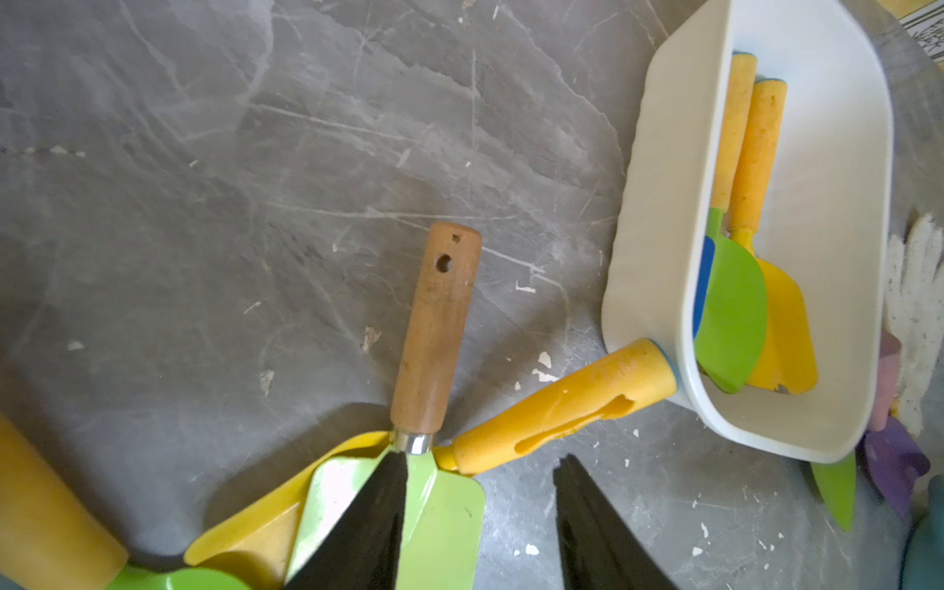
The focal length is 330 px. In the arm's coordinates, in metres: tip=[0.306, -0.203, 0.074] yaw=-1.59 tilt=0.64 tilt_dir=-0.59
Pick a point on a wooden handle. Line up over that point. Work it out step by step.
Wooden handle: pixel (436, 327)
Going straight down, the gripper lands at: (433, 422)
Gap right in the image ≈ -0.001 m
Gap up in the image ≈ 0.037 m
Image right, in the arm's axes = (cos(yaw), sin(yaw)) = (cos(-1.59), sin(-1.59)) = (-0.019, -1.000)
Image up, in the arm's axes = (-sin(yaw), cos(yaw)) = (1.000, -0.019)
Move = gap right * image right + gap up * image up = -0.001 * (-0.019, -1.000) + 0.037 * (1.000, -0.019) = (0.037, 0.000) m
New position = tip + move = (0.306, -0.203) + (0.037, 0.000) = (0.343, -0.203) m
Distance to move = sqrt(0.037^2 + 0.000^2) = 0.037 m
Lined up before moving (within 0.02 m)? 0.037 >= 0.02, so no
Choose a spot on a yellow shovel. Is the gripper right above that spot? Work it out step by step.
Yellow shovel: pixel (563, 402)
Going straight down, the gripper lands at: (433, 422)
Gap right in the image ≈ 0.053 m
Gap up in the image ≈ 0.006 m
Image right, in the arm's axes = (cos(yaw), sin(yaw)) = (cos(-1.59), sin(-1.59)) = (-0.019, -1.000)
Image up, in the arm's axes = (-sin(yaw), cos(yaw)) = (1.000, -0.019)
Move = gap right * image right + gap up * image up = 0.053 * (-0.019, -1.000) + 0.006 * (1.000, -0.019) = (0.005, -0.053) m
New position = tip + move = (0.306, -0.203) + (0.005, -0.053) = (0.311, -0.256) m
Distance to move = sqrt(0.005^2 + (-0.053)^2) = 0.053 m
Lined up (within 0.02 m)? 0.053 >= 0.02, so no
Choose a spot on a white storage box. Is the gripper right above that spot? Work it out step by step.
White storage box: pixel (659, 215)
Going straight down, the gripper lands at: (433, 422)
Gap right in the image ≈ 0.113 m
Gap up in the image ≈ 0.088 m
Image right, in the arm's axes = (cos(yaw), sin(yaw)) = (cos(-1.59), sin(-1.59)) = (-0.019, -1.000)
Image up, in the arm's axes = (-sin(yaw), cos(yaw)) = (1.000, -0.019)
Move = gap right * image right + gap up * image up = 0.113 * (-0.019, -1.000) + 0.088 * (1.000, -0.019) = (0.086, -0.115) m
New position = tip + move = (0.306, -0.203) + (0.086, -0.115) = (0.392, -0.318) m
Distance to move = sqrt(0.086^2 + (-0.115)^2) = 0.144 m
Lined up (within 0.02 m)? 0.144 >= 0.02, so no
